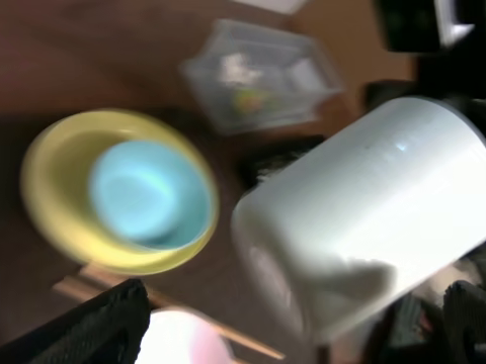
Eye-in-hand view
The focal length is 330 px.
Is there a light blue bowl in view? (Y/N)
Y
